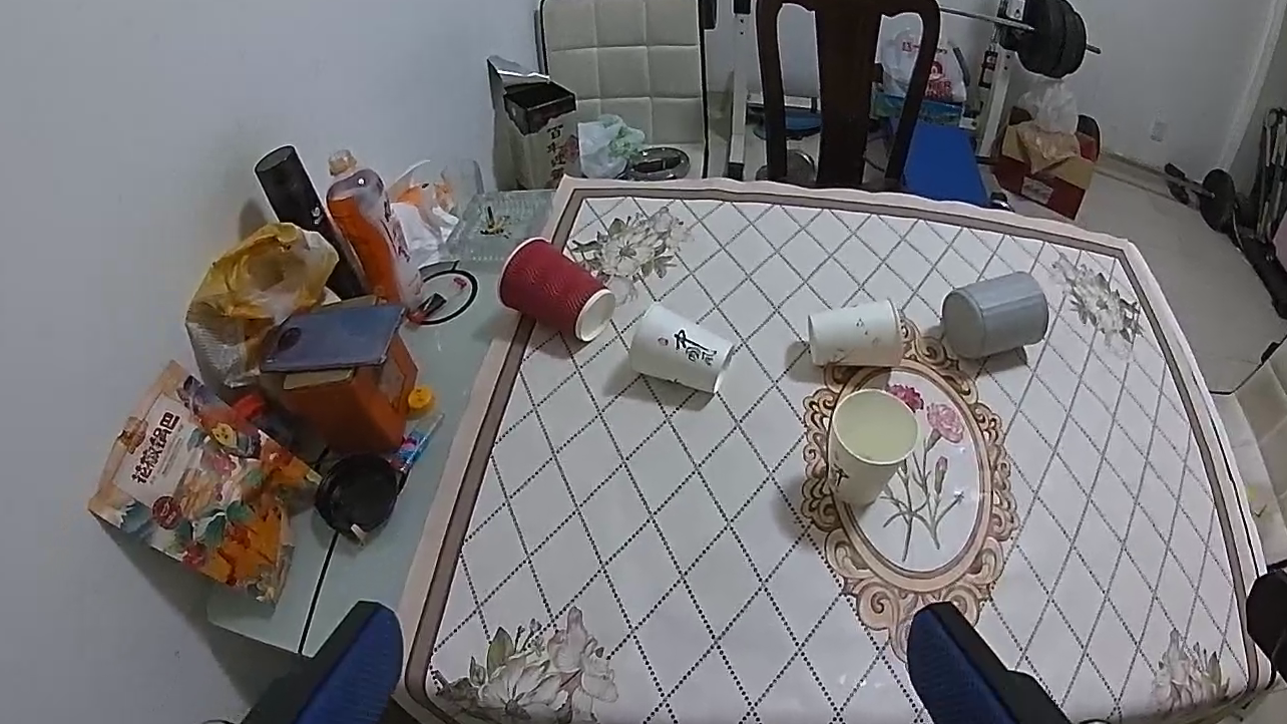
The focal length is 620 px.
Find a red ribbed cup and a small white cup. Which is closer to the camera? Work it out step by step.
Red ribbed cup: pixel (543, 286), depth ≈ 62.0 cm
Small white cup: pixel (872, 426), depth ≈ 47.2 cm
Comparison: 47.2 < 62.0
Answer: small white cup
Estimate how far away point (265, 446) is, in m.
0.523
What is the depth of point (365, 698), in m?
0.094
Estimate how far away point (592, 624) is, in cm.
48.0
